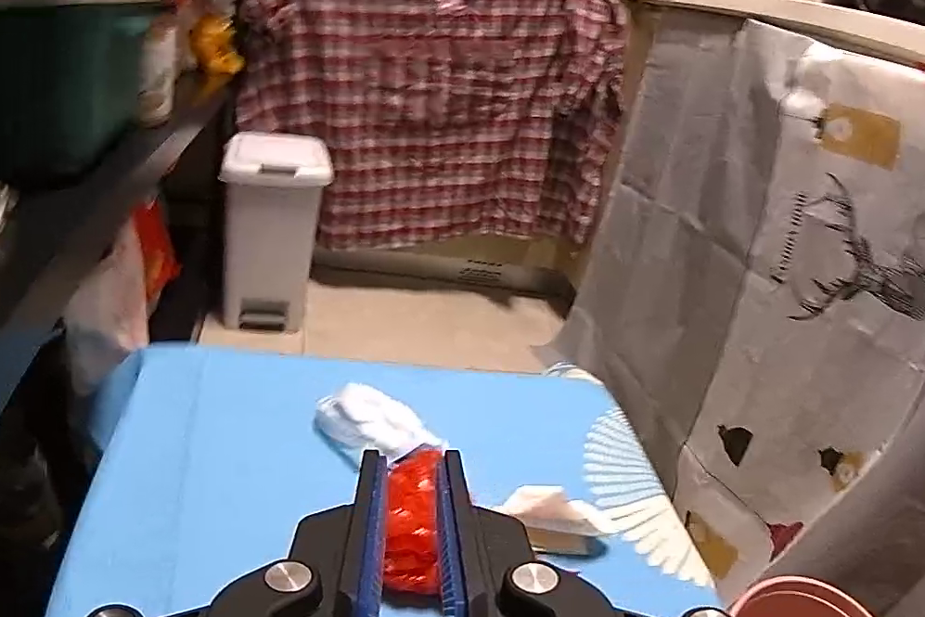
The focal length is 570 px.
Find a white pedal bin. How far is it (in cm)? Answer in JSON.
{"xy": [272, 226], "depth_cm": 98.2}
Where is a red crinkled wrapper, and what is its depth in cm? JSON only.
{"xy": [411, 528], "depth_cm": 32.2}
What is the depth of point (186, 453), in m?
0.398
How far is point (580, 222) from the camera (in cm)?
123.0
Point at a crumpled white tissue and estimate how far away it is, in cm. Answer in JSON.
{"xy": [372, 417], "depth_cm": 44.0}
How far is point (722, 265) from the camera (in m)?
0.759
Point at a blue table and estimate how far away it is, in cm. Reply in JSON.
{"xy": [228, 463], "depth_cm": 40.2}
